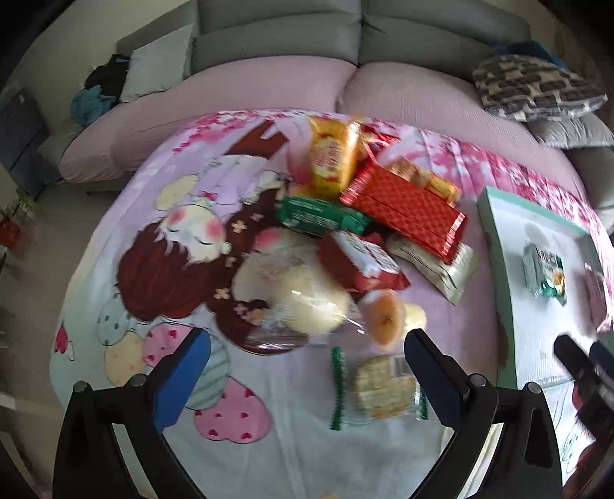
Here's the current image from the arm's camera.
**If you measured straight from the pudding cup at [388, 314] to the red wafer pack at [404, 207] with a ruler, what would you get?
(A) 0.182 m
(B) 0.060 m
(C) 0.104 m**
C

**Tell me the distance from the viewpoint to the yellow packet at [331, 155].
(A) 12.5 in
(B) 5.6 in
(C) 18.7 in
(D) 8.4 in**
D

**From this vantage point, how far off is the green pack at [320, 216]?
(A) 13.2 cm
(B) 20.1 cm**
B

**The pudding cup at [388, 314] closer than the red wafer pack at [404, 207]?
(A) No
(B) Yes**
B

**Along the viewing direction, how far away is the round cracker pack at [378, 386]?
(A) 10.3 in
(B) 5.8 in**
B

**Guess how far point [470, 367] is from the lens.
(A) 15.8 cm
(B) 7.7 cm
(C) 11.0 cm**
A

